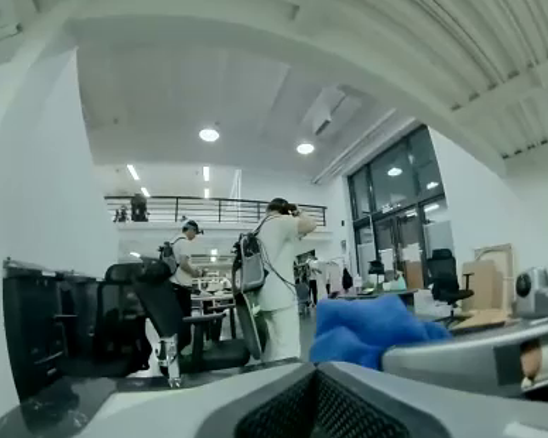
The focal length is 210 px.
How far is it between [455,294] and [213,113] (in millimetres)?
6449

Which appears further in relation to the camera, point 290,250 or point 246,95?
point 246,95

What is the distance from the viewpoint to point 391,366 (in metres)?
0.086

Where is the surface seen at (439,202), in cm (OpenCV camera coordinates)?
(382.9, -54.2, 413.3)

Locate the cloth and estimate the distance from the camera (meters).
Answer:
[373, 327], 0.107 meters

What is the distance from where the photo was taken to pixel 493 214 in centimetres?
267.8

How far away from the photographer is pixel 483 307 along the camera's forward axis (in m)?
2.328

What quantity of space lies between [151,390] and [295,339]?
0.974m

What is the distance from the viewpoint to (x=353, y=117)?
226.62 inches

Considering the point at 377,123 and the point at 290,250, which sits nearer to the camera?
the point at 290,250

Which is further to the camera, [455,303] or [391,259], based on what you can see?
[391,259]

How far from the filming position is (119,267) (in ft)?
5.153

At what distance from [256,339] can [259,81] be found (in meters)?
5.294

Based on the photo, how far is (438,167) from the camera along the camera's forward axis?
165.96 inches

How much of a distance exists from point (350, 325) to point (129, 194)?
785.2cm

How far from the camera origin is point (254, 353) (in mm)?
1189

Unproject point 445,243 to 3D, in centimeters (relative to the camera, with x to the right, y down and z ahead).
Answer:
(382.9, 41.6, 383.4)

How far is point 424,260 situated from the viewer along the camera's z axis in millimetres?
4201
